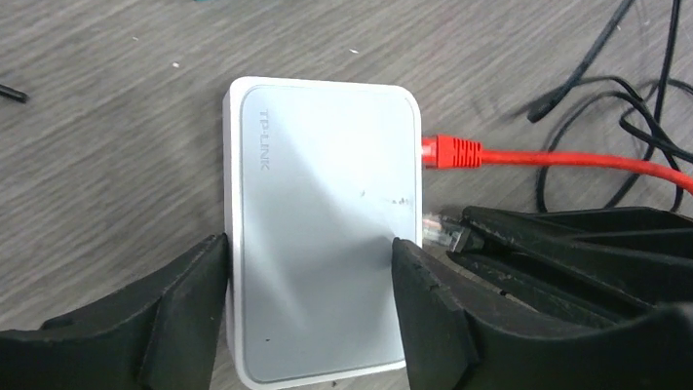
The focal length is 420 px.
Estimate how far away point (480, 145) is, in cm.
17.9
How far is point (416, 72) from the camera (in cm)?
17.9
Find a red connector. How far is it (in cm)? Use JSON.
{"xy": [450, 152], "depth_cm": 17.1}
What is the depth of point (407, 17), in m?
0.177
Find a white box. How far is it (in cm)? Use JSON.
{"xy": [322, 137], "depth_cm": 14.1}
